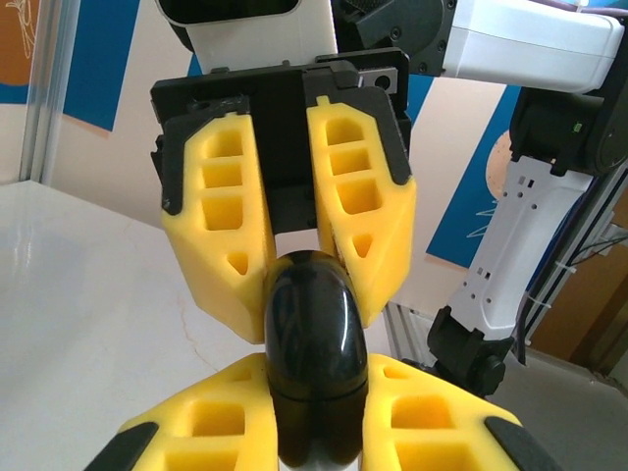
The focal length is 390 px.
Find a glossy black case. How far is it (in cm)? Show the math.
Pixel: (316, 343)
Edge pixels: (267, 361), (367, 354)
Apparent size = √((367 − 267)² + (361 − 354)²) = 100 px
Real size ≈ 1.9 cm
Depth = focal length × real size / apparent size = 390 × 1.9 / 100 = 7.4 cm
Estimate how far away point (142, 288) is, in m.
0.53
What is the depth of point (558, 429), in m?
0.59
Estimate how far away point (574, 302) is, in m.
0.93
